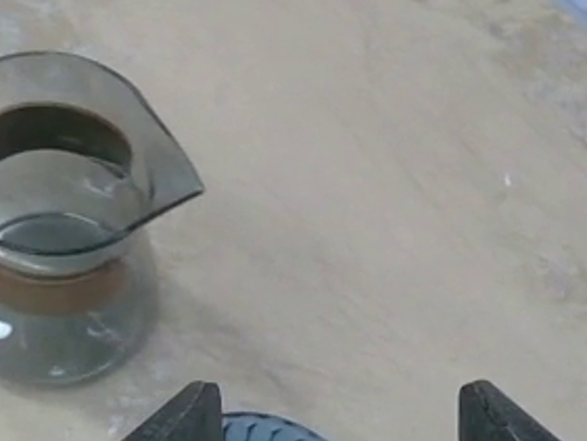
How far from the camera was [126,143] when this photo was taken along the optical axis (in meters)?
0.299

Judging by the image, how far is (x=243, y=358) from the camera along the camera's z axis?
38.4cm

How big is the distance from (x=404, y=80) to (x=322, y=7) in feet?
0.208

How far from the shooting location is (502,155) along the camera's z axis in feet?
1.570

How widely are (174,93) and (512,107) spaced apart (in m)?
0.202

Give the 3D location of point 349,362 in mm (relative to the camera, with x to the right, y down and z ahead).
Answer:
(28, 70, 397)

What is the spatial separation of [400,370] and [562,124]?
0.660ft

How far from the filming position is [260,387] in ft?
1.246

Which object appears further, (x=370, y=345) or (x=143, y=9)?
(x=143, y=9)

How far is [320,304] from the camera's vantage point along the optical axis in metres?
0.407

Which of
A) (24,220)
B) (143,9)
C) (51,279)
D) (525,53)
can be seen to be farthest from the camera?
(525,53)

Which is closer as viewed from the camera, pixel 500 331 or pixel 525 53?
pixel 500 331

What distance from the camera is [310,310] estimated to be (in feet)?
1.324

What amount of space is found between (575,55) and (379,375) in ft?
0.870

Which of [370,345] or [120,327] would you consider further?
[370,345]

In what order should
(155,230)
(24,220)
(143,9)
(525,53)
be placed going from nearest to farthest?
1. (24,220)
2. (155,230)
3. (143,9)
4. (525,53)

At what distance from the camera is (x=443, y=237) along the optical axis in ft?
1.453

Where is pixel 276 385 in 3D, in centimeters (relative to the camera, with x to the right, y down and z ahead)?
(-0.8, 7.8, 38.2)

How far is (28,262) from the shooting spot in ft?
0.845

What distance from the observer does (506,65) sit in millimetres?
510

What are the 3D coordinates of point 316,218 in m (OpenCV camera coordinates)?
(0.012, 0.000, 0.427)

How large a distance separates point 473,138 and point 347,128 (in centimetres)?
7.7

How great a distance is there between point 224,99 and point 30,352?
0.549 feet
